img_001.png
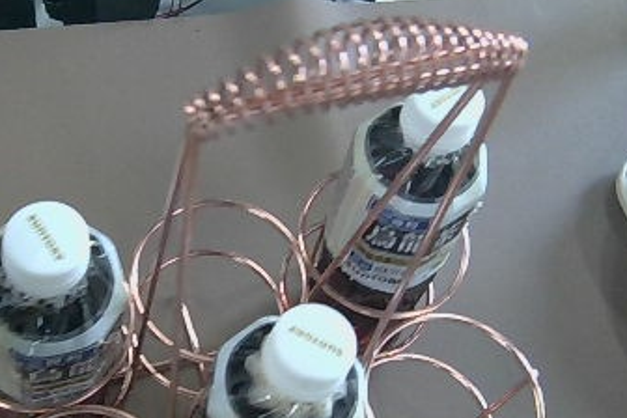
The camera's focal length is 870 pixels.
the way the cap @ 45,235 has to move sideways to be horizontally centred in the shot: right.
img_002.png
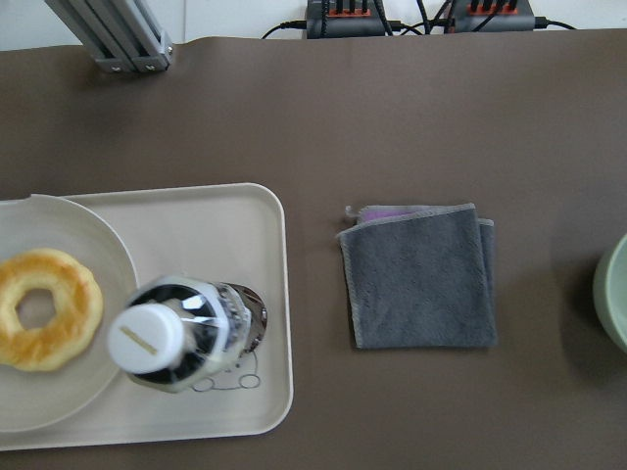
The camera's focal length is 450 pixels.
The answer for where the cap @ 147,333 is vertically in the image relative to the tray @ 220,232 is down.
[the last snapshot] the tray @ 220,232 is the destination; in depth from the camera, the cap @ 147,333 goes farther
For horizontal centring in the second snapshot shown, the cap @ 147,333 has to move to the right.
